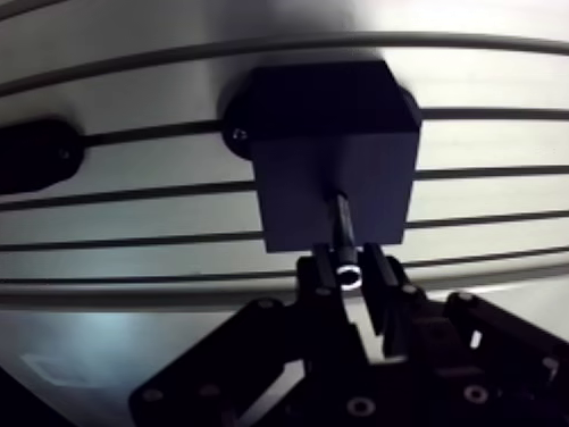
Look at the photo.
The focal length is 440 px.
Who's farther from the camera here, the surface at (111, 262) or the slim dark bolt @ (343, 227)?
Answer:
surface at (111, 262)
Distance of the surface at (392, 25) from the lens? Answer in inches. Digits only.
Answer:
8.4
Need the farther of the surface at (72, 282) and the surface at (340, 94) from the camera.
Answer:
surface at (72, 282)
